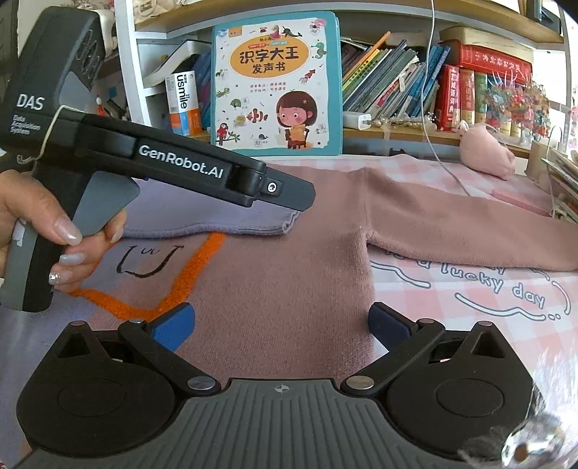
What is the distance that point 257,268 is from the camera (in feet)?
0.662

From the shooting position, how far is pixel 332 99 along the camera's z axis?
1.342ft

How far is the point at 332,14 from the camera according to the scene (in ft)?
1.149

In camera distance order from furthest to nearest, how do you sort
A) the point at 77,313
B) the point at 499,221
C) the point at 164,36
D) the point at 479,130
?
the point at 164,36 > the point at 479,130 > the point at 499,221 > the point at 77,313

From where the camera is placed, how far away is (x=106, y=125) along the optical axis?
0.280 ft

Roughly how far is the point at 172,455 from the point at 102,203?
13.1 centimetres

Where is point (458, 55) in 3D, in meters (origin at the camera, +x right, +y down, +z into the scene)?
(0.364, -0.376, 0.357)

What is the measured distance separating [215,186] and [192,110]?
0.506 metres

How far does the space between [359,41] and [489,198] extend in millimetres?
384

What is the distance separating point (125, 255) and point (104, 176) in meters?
0.139

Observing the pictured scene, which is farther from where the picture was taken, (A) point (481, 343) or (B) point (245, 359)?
(B) point (245, 359)

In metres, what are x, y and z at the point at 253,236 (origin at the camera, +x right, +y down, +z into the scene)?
(-0.023, -0.004, 0.238)

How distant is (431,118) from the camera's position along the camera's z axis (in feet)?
1.335

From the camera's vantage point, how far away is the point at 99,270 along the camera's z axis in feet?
0.715

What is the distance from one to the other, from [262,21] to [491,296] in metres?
0.541

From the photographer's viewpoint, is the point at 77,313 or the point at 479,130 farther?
the point at 479,130

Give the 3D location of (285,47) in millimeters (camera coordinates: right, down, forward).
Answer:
(10, -345, 392)

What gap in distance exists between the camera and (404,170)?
1.187 ft

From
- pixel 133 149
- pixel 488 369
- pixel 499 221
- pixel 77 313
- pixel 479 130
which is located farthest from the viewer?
pixel 479 130

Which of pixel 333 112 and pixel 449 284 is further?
pixel 333 112

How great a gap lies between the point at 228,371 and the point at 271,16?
54.4 centimetres

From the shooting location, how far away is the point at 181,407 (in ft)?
0.154

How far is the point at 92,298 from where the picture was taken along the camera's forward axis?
0.180 metres
